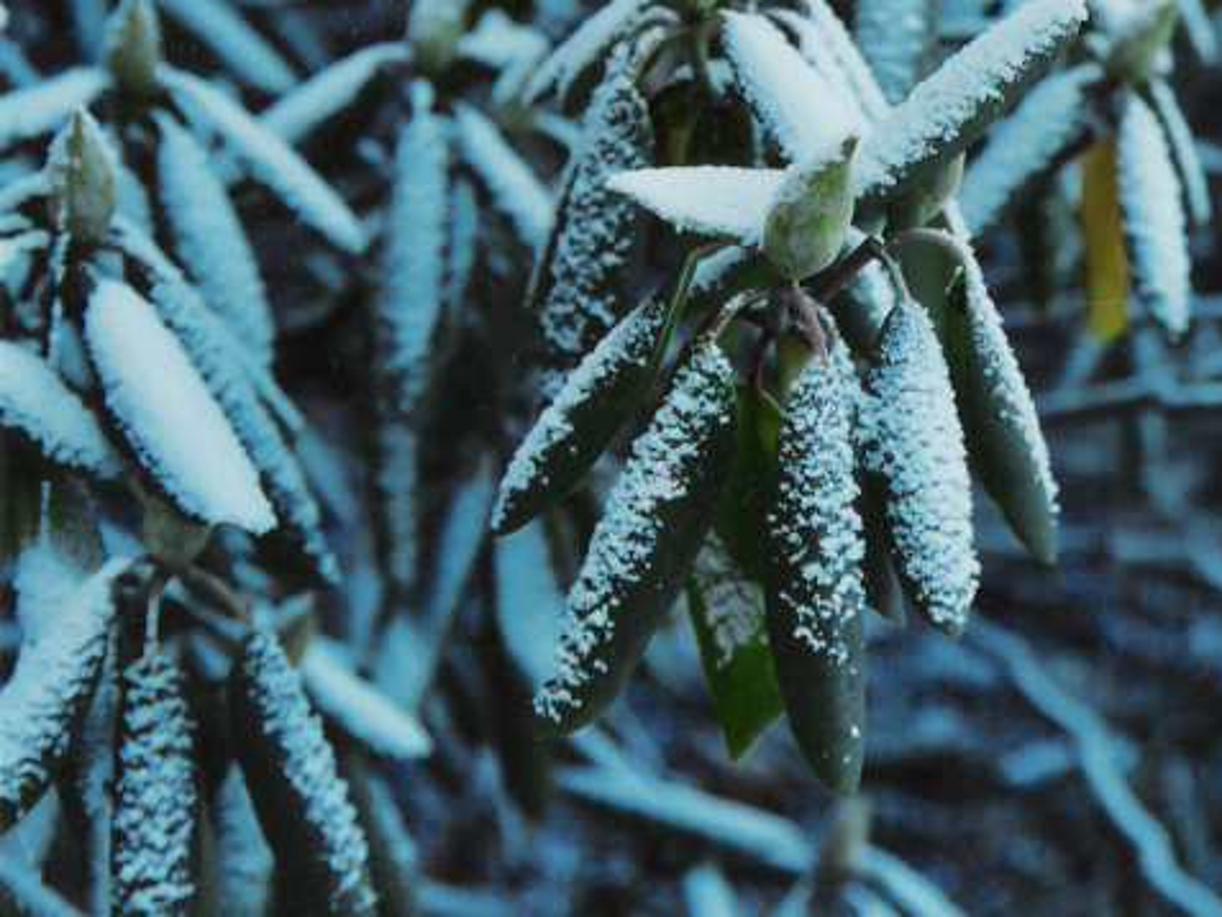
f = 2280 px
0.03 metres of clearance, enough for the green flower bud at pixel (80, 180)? yes
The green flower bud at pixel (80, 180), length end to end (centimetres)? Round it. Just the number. 3
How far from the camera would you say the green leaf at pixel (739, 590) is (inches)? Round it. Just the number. 21
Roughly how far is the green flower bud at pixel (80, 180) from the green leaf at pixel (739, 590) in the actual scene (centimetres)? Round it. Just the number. 19
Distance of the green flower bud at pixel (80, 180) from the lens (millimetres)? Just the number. 565
